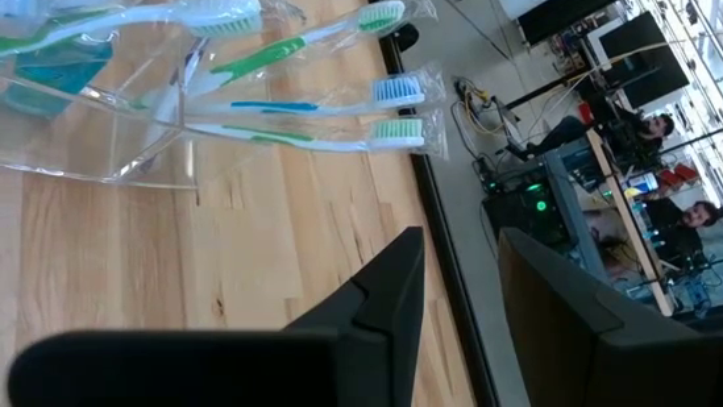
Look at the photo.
| fingers-to-white toothbrush located at (217, 13) vertical offset, gripper frame | 5.5 cm up |
| the white toothbrush located at (217, 13) side-to-side offset from the gripper axis | 8.5 cm left |
| end effector advance needed to reach the white toothbrush located at (217, 13) | 6.9 cm |
